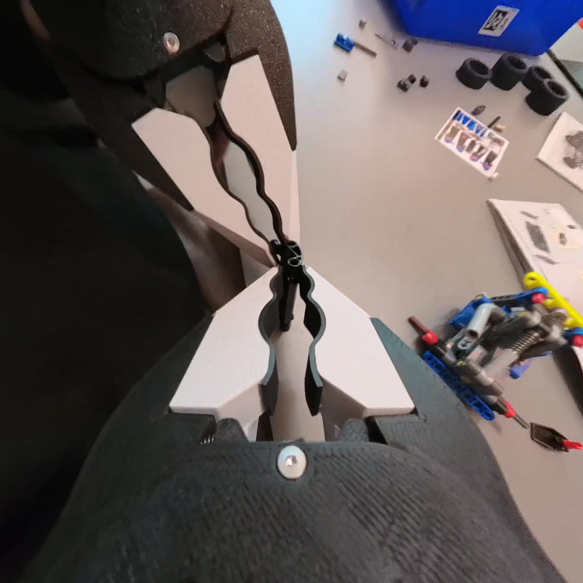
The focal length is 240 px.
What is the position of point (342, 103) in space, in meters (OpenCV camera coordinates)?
(0.058, -0.212, 0.276)

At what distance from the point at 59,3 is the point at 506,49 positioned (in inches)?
23.86

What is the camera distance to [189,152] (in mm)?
115

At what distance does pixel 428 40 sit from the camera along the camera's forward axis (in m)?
0.362

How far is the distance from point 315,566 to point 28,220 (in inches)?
7.14

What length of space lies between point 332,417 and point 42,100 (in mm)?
251

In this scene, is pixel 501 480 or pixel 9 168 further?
pixel 9 168

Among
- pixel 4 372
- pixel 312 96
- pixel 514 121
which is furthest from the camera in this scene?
pixel 514 121

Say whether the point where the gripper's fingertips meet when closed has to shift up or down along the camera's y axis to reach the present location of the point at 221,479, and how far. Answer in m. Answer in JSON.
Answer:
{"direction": "down", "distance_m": 0.051}

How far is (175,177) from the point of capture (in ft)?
0.385

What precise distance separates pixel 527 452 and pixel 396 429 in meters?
0.211

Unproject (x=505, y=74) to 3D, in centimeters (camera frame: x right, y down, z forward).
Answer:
(29.8, -30.2, 34.0)

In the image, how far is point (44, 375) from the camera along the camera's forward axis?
108mm

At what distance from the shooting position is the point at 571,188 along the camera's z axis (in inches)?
12.07

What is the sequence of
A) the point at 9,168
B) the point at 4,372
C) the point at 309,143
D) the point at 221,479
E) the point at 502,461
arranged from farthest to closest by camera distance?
1. the point at 309,143
2. the point at 502,461
3. the point at 9,168
4. the point at 4,372
5. the point at 221,479

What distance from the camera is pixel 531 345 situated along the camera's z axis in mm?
155

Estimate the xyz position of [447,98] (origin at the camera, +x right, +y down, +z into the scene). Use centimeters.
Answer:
(20.5, -25.3, 32.0)

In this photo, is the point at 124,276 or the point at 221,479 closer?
the point at 221,479

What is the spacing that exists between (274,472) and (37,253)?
0.506ft

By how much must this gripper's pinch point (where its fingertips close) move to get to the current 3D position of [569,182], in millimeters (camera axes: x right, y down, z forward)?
(351, -124, 156)

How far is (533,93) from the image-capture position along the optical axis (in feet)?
1.139

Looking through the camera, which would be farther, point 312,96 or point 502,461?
point 312,96

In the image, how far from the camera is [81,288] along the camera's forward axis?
0.131 m

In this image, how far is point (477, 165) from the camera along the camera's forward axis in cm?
28.6

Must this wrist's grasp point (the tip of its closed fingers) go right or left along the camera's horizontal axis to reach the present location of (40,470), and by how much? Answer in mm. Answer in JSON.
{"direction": "left", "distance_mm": 103}

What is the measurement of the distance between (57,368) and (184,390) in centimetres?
9.0

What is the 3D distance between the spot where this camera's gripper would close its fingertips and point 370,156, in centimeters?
18.4
